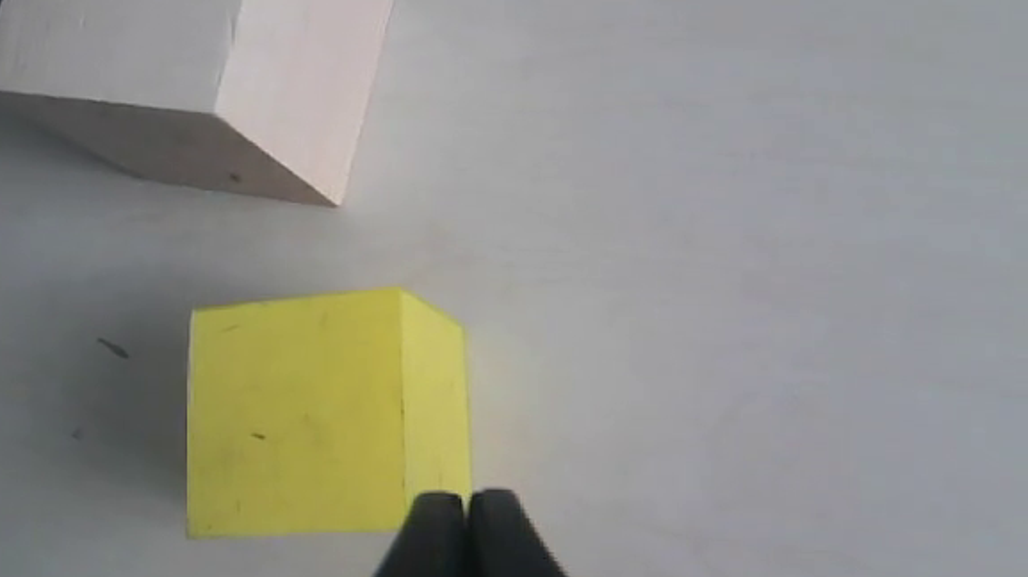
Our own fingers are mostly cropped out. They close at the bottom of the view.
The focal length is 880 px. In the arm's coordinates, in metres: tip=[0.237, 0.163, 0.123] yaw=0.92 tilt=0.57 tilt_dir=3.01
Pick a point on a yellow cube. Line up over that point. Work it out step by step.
Yellow cube: at (328, 405)
Spot straight below the gripper: (599, 494)
Offset right in the image ≈ -0.059 m
Offset up in the image ≈ 0.023 m
Image right, in the arm's axes = (cos(yaw), sin(yaw)) = (cos(0.92), sin(0.92)) = (0.606, 0.796)
Image up, in the arm's axes = (-sin(yaw), cos(yaw)) = (-0.796, 0.606)
Move = offset right * image right + offset up * image up = -0.059 * (0.606, 0.796) + 0.023 * (-0.796, 0.606) = (-0.054, -0.033) m
Goal = tip + move = (0.237, 0.163) + (-0.054, -0.033) = (0.183, 0.130) m
Length of the move = sqrt((-0.054)^2 + (-0.033)^2) = 0.063 m
Lined up before the move (within 0.02 m)? 0.063 >= 0.02, so no
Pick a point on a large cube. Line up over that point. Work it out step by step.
Large cube: at (202, 52)
Spot straight below the gripper: (599, 494)
Offset right in the image ≈ -0.091 m
Offset up in the image ≈ 0.112 m
Image right, in the arm's axes = (cos(yaw), sin(yaw)) = (cos(0.92), sin(0.92)) = (0.606, 0.796)
Image up, in the arm's axes = (-sin(yaw), cos(yaw)) = (-0.796, 0.606)
Move = offset right * image right + offset up * image up = -0.091 * (0.606, 0.796) + 0.112 * (-0.796, 0.606) = (-0.144, -0.005) m
Goal = tip + move = (0.237, 0.163) + (-0.144, -0.005) = (0.093, 0.158) m
Length of the move = sqrt((-0.144)^2 + (-0.005)^2) = 0.144 m
Lined up before the move (within 0.02 m)? 0.144 >= 0.02, so no
